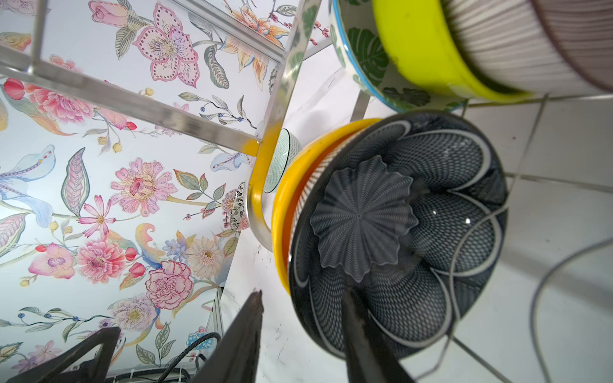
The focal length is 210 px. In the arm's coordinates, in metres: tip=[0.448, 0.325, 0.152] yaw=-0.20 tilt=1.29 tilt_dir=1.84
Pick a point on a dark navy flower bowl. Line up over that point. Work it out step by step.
Dark navy flower bowl: at (398, 232)
Going straight down, the gripper lands at: (314, 304)
Error right in the picture ≈ 0.011 m
Error up in the picture ≈ 0.040 m
Picture right, in the arm's axes = (cos(yaw), sin(yaw)) = (cos(-0.20), sin(-0.20)) = (0.980, -0.199)
Picture up, in the arm's axes = (-sin(yaw), cos(yaw)) = (0.199, 0.980)
Move = error right × picture right + error up × picture up = 0.011 × (0.980, -0.199) + 0.040 × (0.199, 0.980) = (0.019, 0.037) m
Target = tip + move = (0.448, 0.325) + (0.019, 0.037) = (0.467, 0.362) m
Distance to move = √(0.019² + 0.037²) = 0.042 m
Lined up already (within 0.02 m)? 0.042 ≥ 0.02, so no
